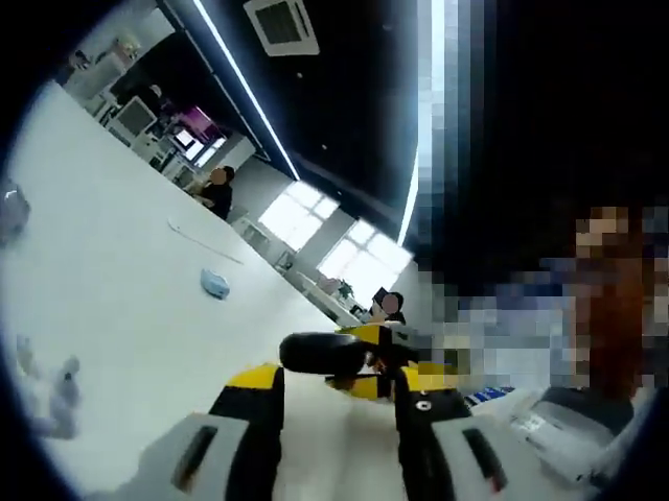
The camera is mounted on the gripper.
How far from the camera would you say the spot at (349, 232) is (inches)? 198.4 inches.
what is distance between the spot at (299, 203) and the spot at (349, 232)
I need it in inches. 58.4 inches.
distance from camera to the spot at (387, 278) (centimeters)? 472.3 centimeters.
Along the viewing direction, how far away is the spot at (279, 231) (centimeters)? 514.6 centimeters.
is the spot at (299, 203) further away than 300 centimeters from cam Yes.
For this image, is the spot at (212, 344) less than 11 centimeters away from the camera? No.
